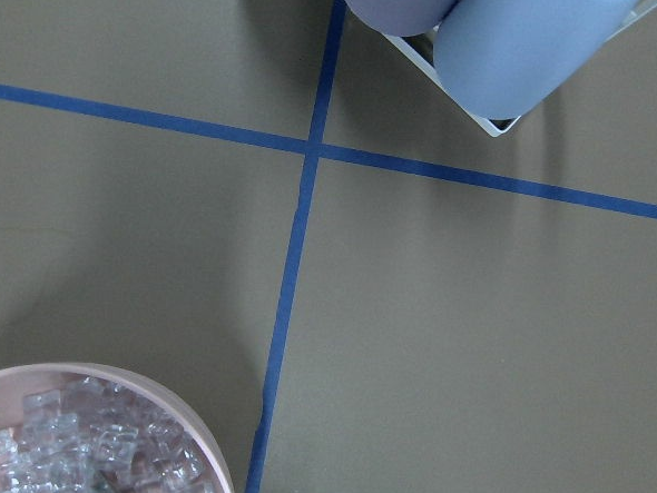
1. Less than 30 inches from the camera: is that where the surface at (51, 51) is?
Yep
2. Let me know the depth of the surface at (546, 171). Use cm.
Around 37.9 centimetres.
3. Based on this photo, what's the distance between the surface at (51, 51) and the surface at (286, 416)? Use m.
Just about 0.309 metres.
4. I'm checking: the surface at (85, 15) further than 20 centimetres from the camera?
Yep
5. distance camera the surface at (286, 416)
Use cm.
I'd estimate 37.2 centimetres.
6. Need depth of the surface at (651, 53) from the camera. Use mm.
Maybe 382 millimetres.
